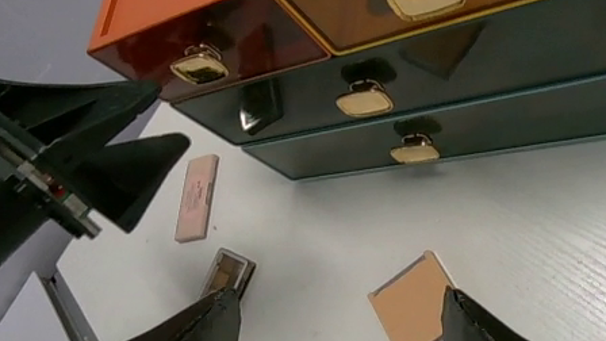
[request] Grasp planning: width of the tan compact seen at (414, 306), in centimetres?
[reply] 7.1
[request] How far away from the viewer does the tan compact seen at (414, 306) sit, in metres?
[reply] 0.434
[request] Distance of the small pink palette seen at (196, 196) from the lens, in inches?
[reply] 24.9
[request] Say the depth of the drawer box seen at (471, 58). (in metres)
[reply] 0.328
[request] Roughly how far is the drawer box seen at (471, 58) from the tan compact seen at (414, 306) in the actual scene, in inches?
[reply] 7.8
